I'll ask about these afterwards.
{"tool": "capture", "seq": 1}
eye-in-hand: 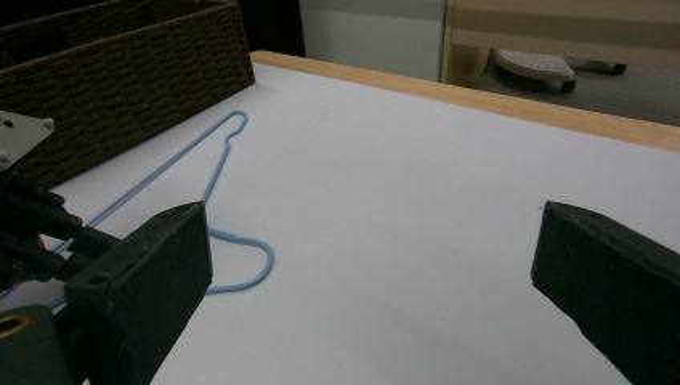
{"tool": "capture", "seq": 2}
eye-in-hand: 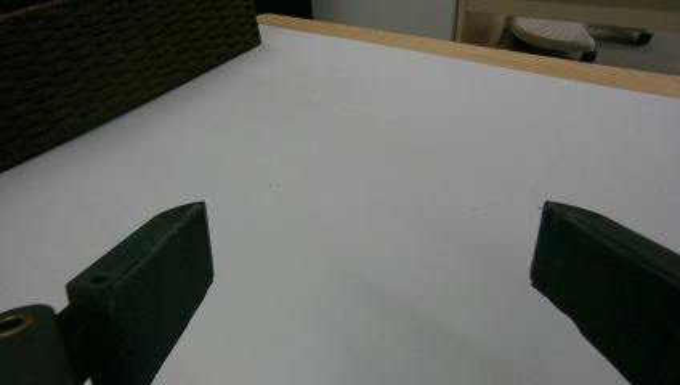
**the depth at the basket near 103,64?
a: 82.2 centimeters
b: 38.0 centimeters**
b

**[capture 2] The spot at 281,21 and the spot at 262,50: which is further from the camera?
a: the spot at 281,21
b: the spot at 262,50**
a

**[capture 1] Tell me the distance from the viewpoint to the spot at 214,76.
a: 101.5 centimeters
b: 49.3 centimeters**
b

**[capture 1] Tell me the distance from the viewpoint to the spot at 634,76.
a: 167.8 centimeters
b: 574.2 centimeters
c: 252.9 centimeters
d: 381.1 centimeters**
a

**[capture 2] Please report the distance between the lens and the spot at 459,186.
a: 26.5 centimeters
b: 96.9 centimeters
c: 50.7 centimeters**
a

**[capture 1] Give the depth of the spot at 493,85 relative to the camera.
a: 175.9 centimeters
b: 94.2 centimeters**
a

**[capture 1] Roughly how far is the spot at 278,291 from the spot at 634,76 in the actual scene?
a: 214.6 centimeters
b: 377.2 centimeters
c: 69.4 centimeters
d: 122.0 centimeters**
a

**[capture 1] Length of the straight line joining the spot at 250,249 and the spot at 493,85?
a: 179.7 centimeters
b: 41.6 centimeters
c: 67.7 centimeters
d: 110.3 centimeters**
a

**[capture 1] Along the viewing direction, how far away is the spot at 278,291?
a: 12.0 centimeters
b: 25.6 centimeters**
b

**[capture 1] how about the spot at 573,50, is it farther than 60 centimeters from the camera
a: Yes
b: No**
a

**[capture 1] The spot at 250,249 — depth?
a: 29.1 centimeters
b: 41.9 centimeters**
a

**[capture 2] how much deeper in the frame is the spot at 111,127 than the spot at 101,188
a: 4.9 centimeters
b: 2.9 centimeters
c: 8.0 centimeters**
c

